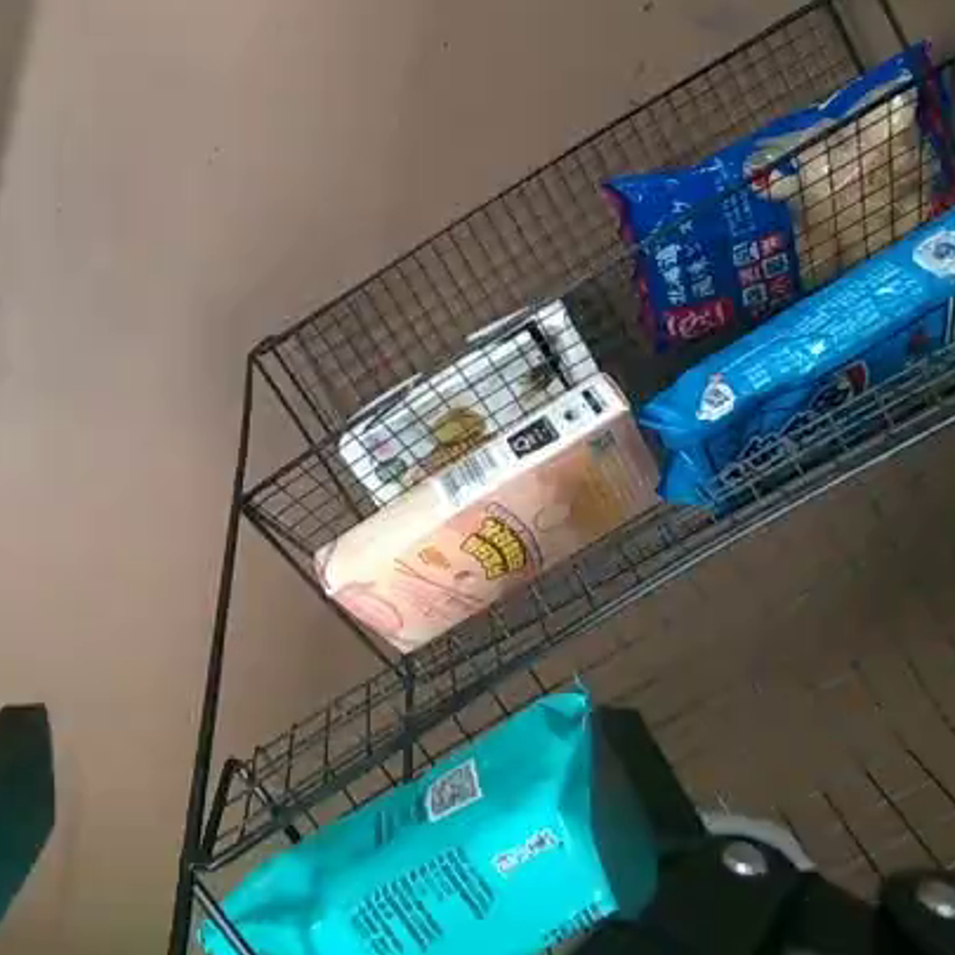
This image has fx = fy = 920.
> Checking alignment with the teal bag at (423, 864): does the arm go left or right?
right
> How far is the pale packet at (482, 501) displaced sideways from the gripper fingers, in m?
right: 0.05
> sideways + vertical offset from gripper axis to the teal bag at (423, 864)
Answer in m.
right: 0.02 and down: 0.07
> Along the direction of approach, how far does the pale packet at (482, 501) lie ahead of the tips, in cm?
24
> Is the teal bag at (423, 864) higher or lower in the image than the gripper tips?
lower
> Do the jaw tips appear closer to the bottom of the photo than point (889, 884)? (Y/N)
N
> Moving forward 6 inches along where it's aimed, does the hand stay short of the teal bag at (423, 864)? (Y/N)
N
